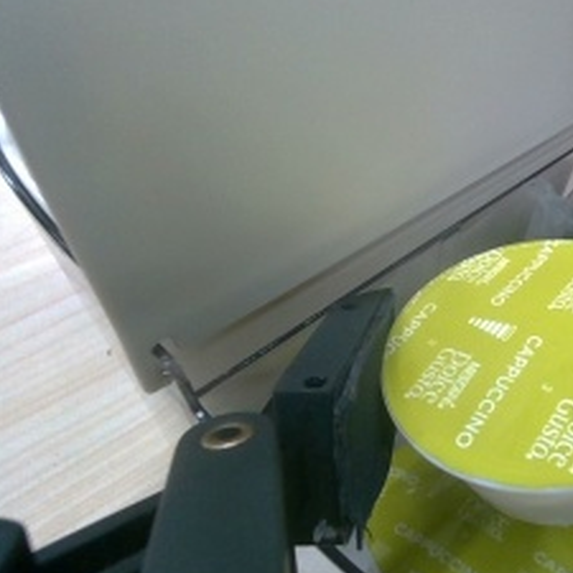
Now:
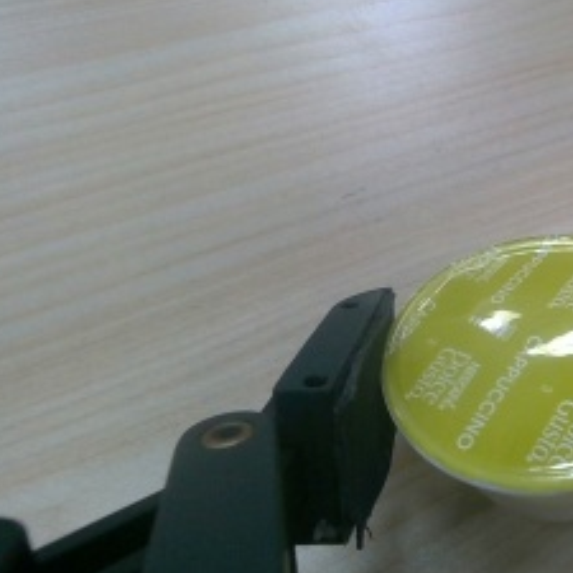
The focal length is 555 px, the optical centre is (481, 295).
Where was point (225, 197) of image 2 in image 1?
out of view
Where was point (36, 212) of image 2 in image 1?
out of view
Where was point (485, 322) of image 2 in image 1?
moved
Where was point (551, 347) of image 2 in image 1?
moved
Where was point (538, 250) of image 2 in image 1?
moved
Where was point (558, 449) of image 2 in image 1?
moved
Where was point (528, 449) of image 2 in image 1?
moved
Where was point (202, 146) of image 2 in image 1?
out of view
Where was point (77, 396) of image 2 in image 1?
out of view
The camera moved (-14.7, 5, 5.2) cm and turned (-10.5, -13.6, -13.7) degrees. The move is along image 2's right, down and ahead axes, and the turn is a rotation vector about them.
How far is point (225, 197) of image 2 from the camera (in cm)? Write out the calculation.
Same point in image 1: out of view, so can't triangulate
Estimated depth ≈ 14.8 cm
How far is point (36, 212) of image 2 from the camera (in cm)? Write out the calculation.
Same point in image 1: out of view, so can't triangulate
Estimated depth ≈ 14.0 cm
